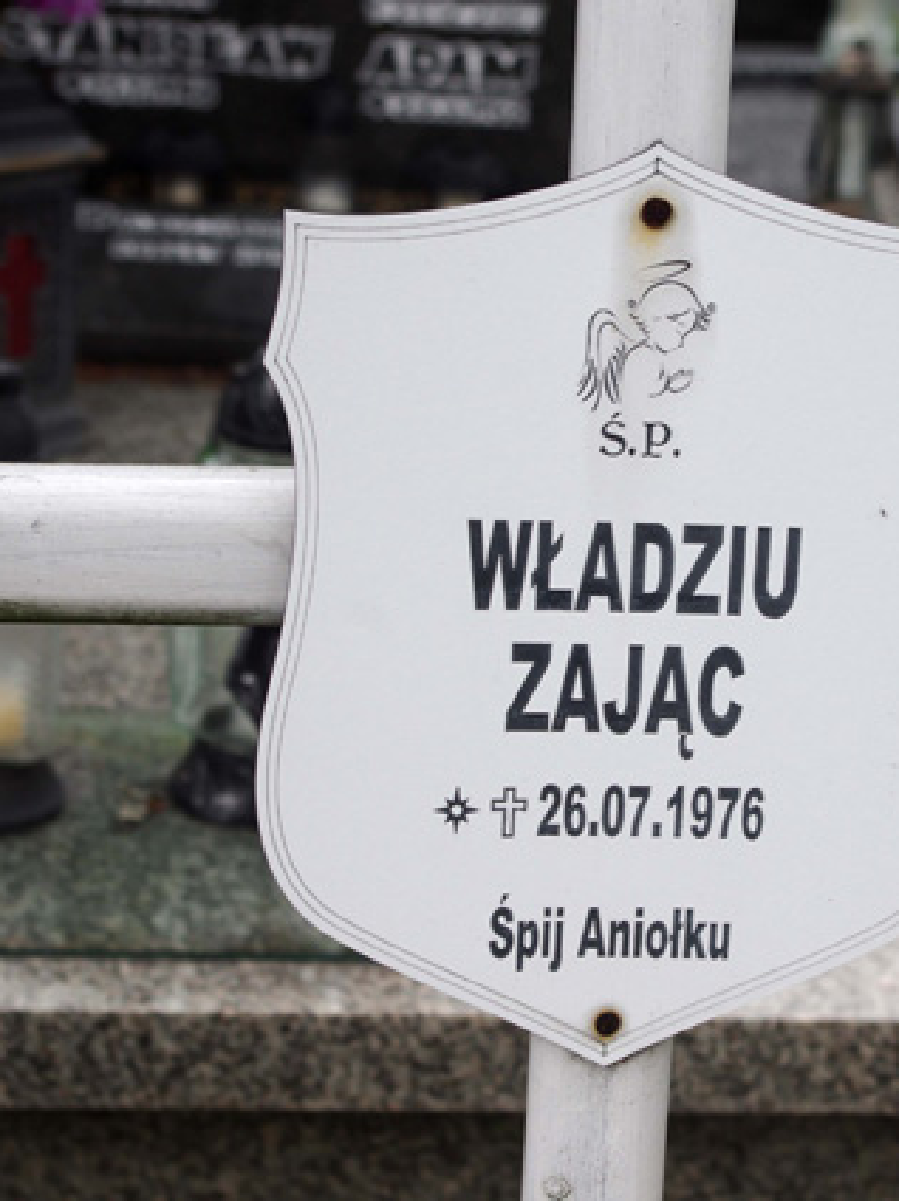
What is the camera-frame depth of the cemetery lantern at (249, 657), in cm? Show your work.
Edges: (261, 355), (205, 821)
True span across the view: about 35.6 cm
Span in pixels = sqrt((261 - 205)^2 + (821 - 355)^2) = 469 px
Focal length: about 3010 px
Depth = focal length * true span / span in pixels = 3010 * 35.6 / 469 = 228.5 cm
